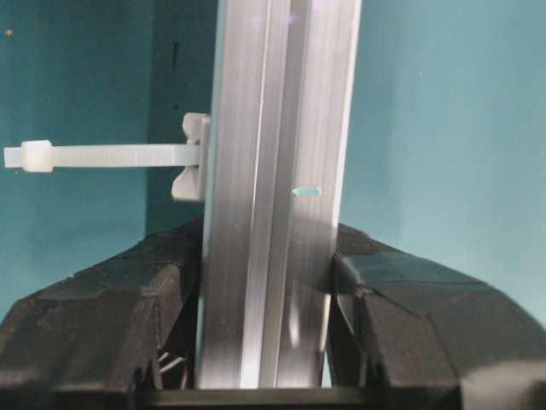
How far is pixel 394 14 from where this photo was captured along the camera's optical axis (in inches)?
6.00

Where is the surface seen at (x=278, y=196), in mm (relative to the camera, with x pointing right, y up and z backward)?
(3, 1, -113)

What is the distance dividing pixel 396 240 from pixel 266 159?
0.222ft

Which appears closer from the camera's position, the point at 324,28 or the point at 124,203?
the point at 324,28

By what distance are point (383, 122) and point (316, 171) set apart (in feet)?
0.177

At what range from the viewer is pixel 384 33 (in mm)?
153

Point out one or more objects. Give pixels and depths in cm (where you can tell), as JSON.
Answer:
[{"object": "rail", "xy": [273, 128], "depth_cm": 11.1}, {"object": "white peg", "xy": [103, 156]}]

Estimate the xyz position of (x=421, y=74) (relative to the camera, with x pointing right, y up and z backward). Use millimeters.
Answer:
(46, 37, -157)

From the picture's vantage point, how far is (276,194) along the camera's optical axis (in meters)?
0.113

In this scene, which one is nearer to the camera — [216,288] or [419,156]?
[216,288]

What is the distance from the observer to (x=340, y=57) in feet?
0.361

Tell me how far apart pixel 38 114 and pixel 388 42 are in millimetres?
101

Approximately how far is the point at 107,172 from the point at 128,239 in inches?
0.81

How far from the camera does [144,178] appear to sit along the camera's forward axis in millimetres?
157

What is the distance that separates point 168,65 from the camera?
15.1 centimetres

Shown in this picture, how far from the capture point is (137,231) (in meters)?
0.158

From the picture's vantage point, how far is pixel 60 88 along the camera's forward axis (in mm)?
151
